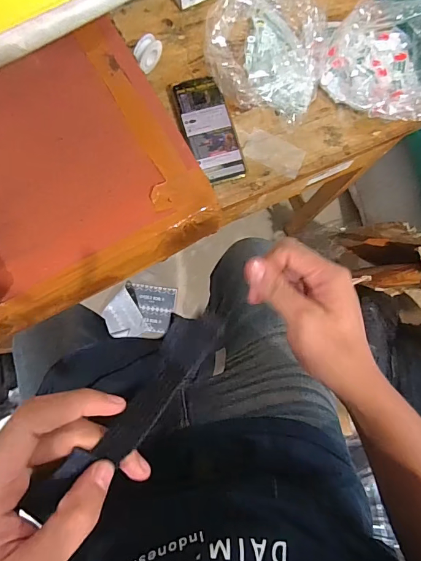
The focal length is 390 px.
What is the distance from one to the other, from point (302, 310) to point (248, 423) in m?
0.230

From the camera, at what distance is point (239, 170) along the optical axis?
59.5 cm

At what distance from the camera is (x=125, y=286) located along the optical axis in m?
1.264

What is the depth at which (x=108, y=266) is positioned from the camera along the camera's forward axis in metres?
0.435

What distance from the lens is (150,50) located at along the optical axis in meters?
0.578

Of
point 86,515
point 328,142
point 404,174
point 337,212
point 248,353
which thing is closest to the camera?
point 86,515

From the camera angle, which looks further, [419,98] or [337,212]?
[337,212]

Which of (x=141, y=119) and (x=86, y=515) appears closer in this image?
(x=86, y=515)

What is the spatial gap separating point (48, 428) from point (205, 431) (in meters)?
0.294

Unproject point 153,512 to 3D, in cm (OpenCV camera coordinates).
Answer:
(-5.4, 21.8, 36.3)

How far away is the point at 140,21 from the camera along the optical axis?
613mm

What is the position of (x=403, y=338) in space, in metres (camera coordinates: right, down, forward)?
(0.534, 0.161, 1.069)

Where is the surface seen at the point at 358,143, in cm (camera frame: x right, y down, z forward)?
(23.2, -21.5, 61.5)

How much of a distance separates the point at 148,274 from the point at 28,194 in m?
0.844

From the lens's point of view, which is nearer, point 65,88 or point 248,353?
point 65,88

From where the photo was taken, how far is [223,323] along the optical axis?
1.999ft

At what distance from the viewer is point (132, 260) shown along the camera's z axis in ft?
1.469

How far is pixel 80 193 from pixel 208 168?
213 mm

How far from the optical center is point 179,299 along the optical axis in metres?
1.300

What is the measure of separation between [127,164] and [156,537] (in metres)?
0.374

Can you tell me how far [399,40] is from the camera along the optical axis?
63.2 centimetres

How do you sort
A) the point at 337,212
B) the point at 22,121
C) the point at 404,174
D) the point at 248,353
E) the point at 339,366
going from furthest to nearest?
the point at 337,212 > the point at 404,174 > the point at 248,353 > the point at 22,121 > the point at 339,366

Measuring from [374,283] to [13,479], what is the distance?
2.735ft
